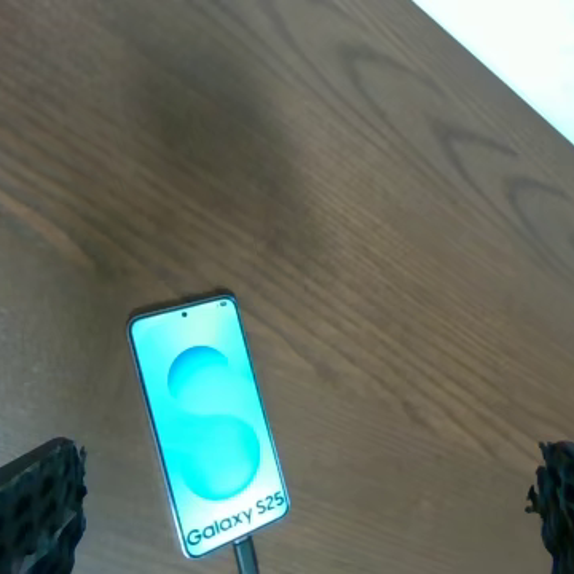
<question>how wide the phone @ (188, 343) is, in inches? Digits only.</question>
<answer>2.7</answer>
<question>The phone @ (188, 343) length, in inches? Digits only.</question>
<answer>5.7</answer>
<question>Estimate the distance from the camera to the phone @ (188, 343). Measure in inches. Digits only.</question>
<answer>12.4</answer>
